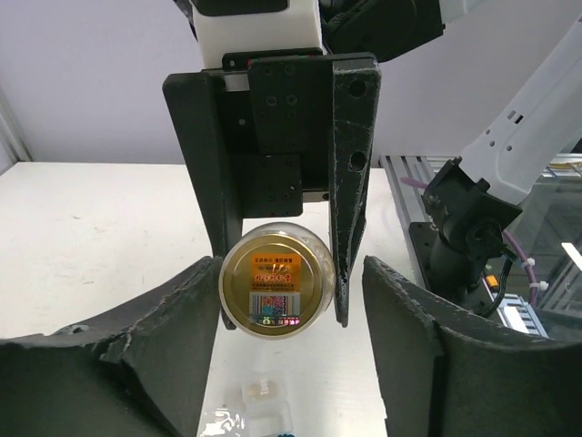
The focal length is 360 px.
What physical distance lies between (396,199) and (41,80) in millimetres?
652

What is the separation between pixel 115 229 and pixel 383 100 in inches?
19.27

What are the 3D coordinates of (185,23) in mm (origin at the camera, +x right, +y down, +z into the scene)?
(-168, -314, 559)

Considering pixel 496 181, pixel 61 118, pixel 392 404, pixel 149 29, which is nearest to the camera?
pixel 392 404

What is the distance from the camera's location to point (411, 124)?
651mm

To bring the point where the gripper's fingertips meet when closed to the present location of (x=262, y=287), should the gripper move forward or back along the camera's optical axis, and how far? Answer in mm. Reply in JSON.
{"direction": "back", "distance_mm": 20}

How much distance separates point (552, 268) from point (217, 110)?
498 mm

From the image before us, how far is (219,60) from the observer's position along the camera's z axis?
0.177 metres

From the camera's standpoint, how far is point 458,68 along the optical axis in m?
0.586

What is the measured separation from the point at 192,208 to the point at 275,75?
42.3 cm

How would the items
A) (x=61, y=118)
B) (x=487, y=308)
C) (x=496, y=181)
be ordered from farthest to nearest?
(x=61, y=118)
(x=487, y=308)
(x=496, y=181)

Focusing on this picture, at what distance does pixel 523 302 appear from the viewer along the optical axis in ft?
1.396

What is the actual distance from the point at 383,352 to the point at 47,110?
0.768m

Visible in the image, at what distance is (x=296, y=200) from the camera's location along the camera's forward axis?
8.69 inches

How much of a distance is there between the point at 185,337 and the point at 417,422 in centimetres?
6.5

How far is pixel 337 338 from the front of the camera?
0.385 meters

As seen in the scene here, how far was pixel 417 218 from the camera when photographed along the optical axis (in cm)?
54.2

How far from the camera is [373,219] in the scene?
54.1cm

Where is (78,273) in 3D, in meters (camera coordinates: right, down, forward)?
(-0.275, 0.066, 0.457)

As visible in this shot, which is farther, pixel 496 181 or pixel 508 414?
pixel 496 181

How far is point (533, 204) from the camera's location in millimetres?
588

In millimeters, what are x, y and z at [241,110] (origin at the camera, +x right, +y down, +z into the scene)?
(-26, -58, 187)

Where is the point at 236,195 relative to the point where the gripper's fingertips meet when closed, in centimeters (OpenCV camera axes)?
(-3.2, -3.4, 6.2)

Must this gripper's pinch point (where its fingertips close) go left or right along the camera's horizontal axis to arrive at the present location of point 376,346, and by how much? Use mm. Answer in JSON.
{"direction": "right", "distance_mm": 30}

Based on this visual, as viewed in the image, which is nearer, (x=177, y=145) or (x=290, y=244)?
(x=290, y=244)

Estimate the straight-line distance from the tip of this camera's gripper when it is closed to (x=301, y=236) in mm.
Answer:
21

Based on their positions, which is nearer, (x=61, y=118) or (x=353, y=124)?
(x=353, y=124)
